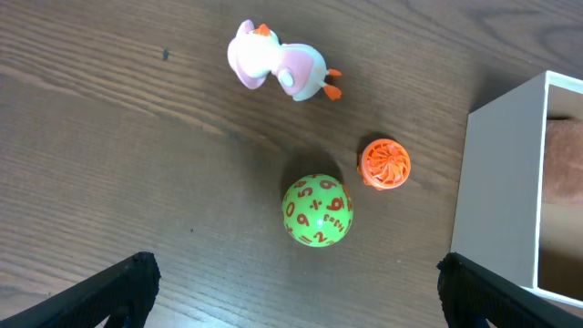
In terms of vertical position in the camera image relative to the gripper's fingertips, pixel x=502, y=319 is further down.
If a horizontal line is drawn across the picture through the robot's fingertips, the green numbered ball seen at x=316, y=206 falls above it.
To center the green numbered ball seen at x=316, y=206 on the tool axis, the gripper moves 0.02 m to the right and 0.07 m down.
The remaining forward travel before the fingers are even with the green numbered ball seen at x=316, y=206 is 0.13 m.
